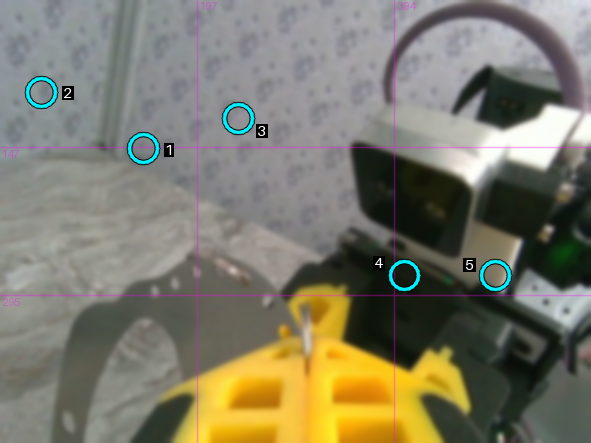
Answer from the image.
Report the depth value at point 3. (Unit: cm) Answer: Depth: 73.0 centimeters.
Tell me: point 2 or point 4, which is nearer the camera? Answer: Point 4 is nearer.
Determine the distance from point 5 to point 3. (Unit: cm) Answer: I'd say 66.7 centimeters.
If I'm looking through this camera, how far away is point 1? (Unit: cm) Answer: It's 80.8 centimeters away.
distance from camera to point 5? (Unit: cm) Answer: Approximately 13.5 centimeters.
